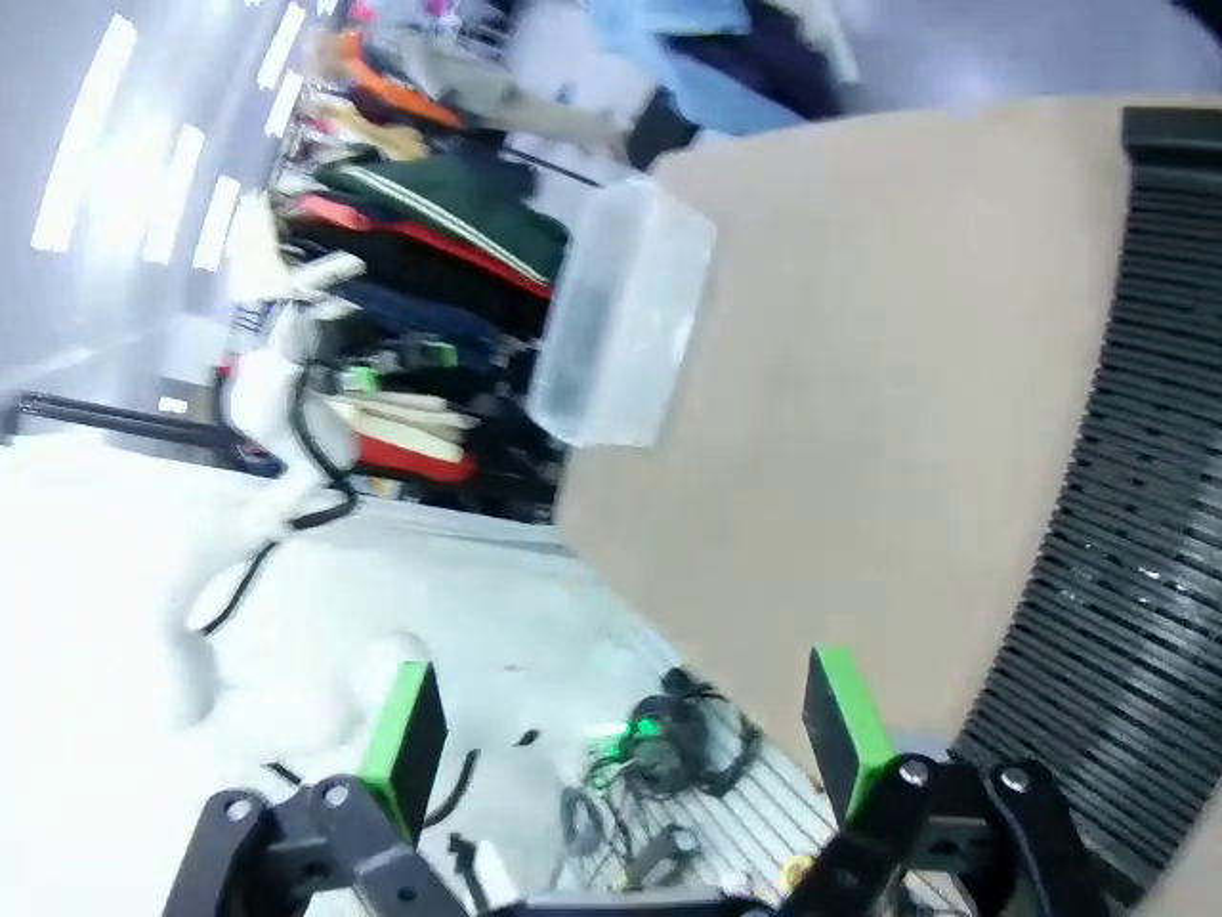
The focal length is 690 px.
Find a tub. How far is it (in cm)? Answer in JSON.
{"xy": [621, 337], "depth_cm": 75.3}
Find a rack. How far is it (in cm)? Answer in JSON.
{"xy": [1125, 556], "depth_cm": 32.2}
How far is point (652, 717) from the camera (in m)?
0.944
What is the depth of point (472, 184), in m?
1.700
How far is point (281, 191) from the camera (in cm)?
167.5
